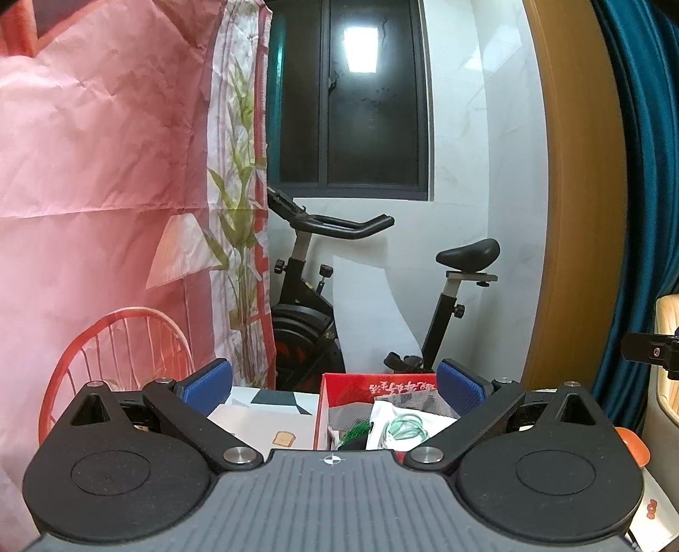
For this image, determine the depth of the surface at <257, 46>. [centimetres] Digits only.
76
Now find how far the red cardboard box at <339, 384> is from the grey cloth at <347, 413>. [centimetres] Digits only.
6
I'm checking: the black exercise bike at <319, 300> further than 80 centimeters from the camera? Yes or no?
yes
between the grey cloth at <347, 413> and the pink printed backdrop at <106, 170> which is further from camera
grey cloth
